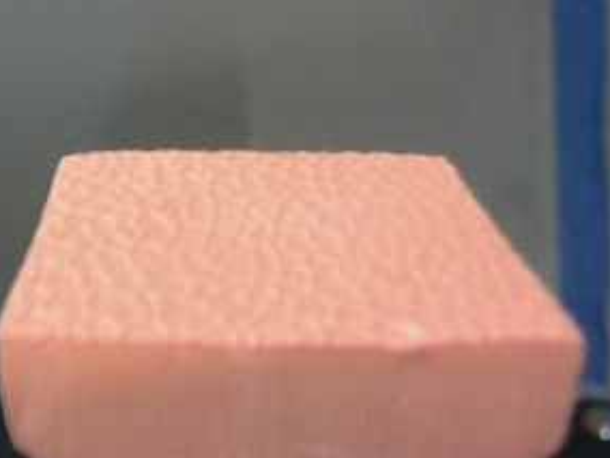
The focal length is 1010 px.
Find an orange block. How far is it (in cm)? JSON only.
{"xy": [288, 373], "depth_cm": 9.8}
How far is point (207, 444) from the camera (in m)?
0.100
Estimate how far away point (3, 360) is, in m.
0.101
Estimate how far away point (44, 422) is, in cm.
10.2
